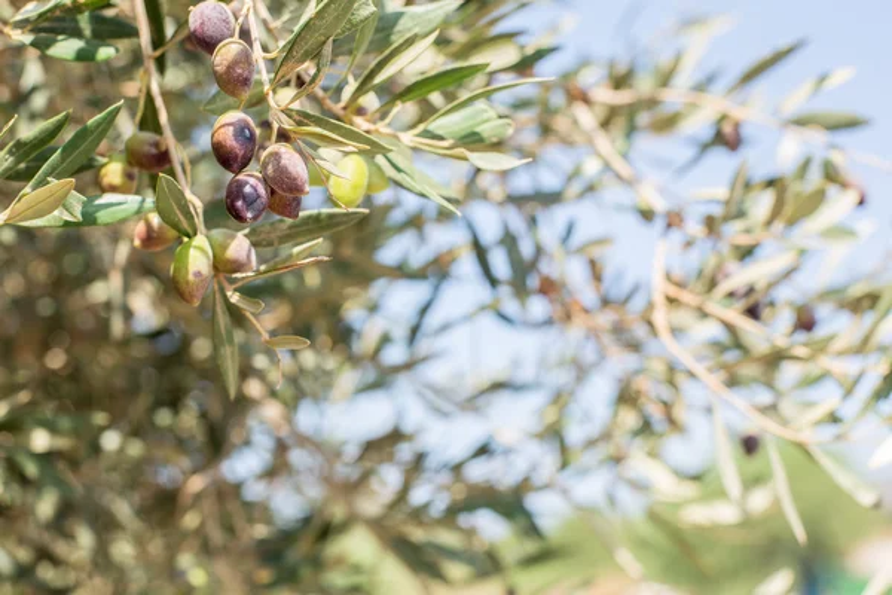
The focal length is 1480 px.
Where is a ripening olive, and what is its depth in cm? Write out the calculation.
Location: (194, 269)
Edge pixels: (189, 304), (198, 235)
Size in pixels = √((198 − 189)² + (304 − 235)²) = 70 px
Physical size ≈ 2.1 cm
Distance = focal length × physical size / size in pixels = 1480 × 2.1 / 70 = 44.4 cm
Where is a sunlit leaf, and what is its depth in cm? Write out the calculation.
Location: (304, 226)
Edge pixels: (249, 238), (367, 211)
Size in pixels = √((367 − 249)² + (238 − 211)²) = 121 px
Physical size ≈ 4.2 cm
Distance = focal length × physical size / size in pixels = 1480 × 4.2 / 121 = 51.4 cm
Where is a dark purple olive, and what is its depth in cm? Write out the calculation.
Location: (234, 142)
Edge pixels: (234, 112), (234, 173)
Size in pixels = 173 − 112 = 61 px
Physical size ≈ 1.8 cm
Distance = focal length × physical size / size in pixels = 1480 × 1.8 / 61 = 43.7 cm
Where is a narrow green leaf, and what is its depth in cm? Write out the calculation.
Location: (100, 211)
Edge pixels: (23, 225), (153, 201)
Size in pixels = √((153 − 23)² + (225 − 201)²) = 132 px
Physical size ≈ 4.2 cm
Distance = focal length × physical size / size in pixels = 1480 × 4.2 / 132 = 47.1 cm
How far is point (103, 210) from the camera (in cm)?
47.0
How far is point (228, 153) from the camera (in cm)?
43.2
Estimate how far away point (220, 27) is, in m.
0.45
